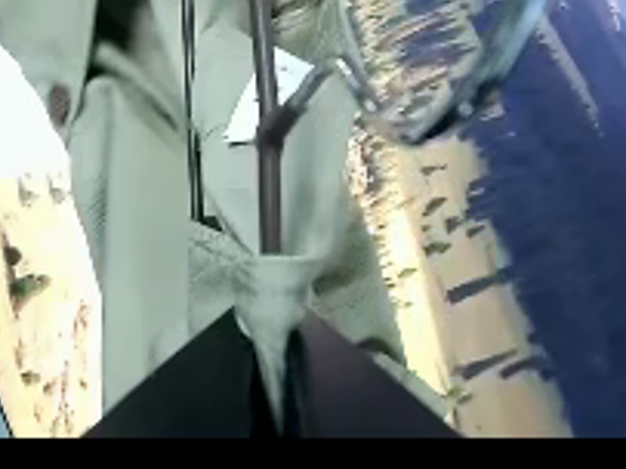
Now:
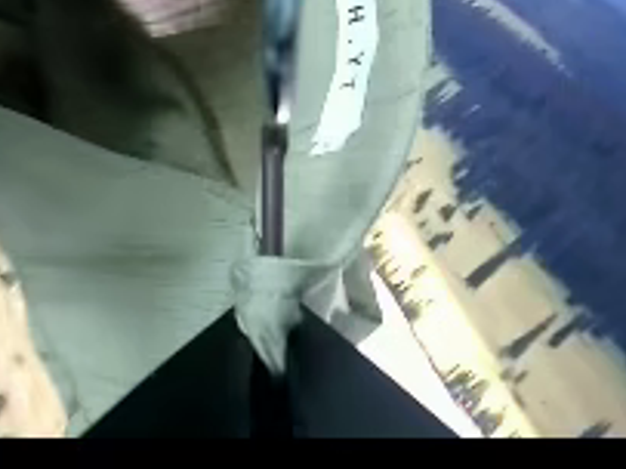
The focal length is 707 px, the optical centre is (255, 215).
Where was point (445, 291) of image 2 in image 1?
[425, 297]
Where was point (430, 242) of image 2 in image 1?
[426, 248]
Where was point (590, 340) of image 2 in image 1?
[537, 381]
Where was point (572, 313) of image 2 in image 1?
[529, 351]
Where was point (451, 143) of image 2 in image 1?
[477, 160]
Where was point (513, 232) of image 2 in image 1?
[503, 260]
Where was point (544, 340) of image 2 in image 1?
[497, 370]
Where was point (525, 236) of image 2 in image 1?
[513, 267]
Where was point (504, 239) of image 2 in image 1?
[494, 264]
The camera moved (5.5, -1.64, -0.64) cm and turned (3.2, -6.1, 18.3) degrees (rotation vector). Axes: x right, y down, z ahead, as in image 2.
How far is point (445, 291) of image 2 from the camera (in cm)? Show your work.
In image 1: (425, 297)
Lens distortion: small
With the camera's turn undone = (425, 297) rotated by (-3.2, 6.1, -18.3) degrees = (532, 268)
Disparity in x = 532 - 445 = 87 px
Pixels from centre = 532 - 255 = 277 px
Depth = (focal length * move right - pixels from centre * move ahead) / disparity = (707 * 5.5 - 277 * (-0.64)) / 87 = (3888.5 - (-177.28)) / 87 = 4065.78 / 87 = 46.7 cm
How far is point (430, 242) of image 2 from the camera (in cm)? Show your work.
In image 1: (426, 248)
Lens distortion: small
With the camera's turn undone = (426, 248) rotated by (-3.2, 6.1, -18.3) degrees = (515, 219)
Disparity in x = 515 - 430 = 85 px
Pixels from centre = 515 - 255 = 260 px
Depth = (focal length * move right - pixels from centre * move ahead) / disparity = (707 * 5.5 - 260 * (-0.64)) / 85 = (3888.5 - (-166.4)) / 85 = 4054.9 / 85 = 47.7 cm
